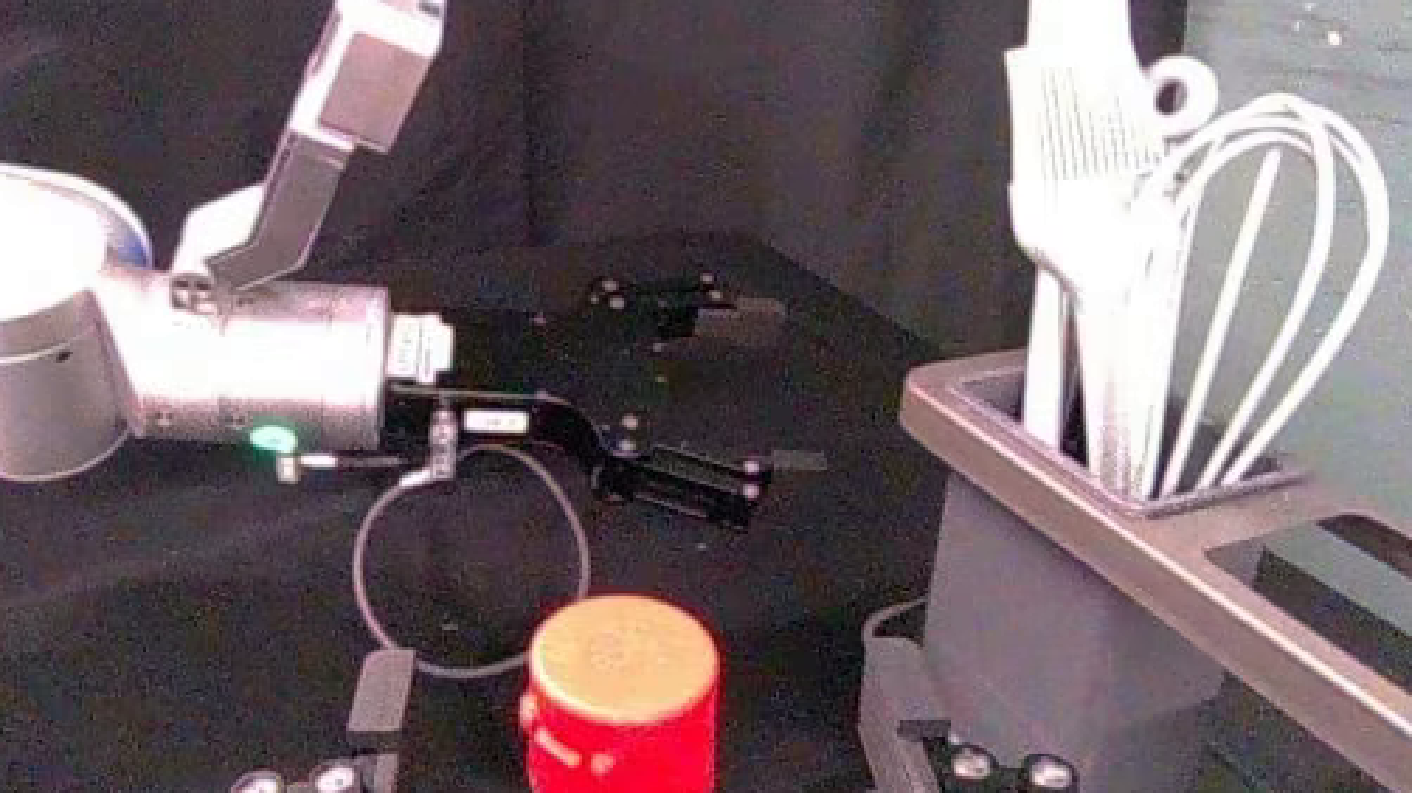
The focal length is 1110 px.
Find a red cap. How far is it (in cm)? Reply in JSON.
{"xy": [620, 698], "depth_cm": 15.7}
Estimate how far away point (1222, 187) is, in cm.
83.0
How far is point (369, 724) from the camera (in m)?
0.14
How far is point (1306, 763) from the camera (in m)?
0.39
